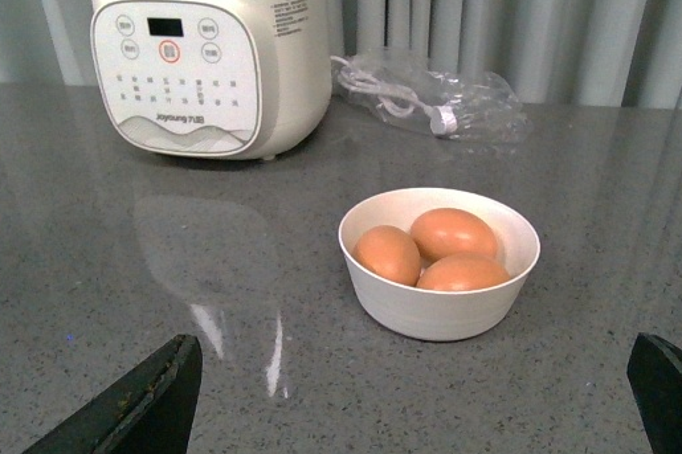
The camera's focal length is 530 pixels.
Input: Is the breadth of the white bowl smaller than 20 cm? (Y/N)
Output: Y
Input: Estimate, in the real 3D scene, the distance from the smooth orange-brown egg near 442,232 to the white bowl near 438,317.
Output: The actual distance between the smooth orange-brown egg near 442,232 and the white bowl near 438,317 is close to 7.2 cm.
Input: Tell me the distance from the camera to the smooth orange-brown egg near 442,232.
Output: Judging by eye, the smooth orange-brown egg near 442,232 is 33.4 cm from the camera.
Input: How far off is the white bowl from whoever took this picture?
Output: The white bowl has a depth from the camera of 27.8 cm.
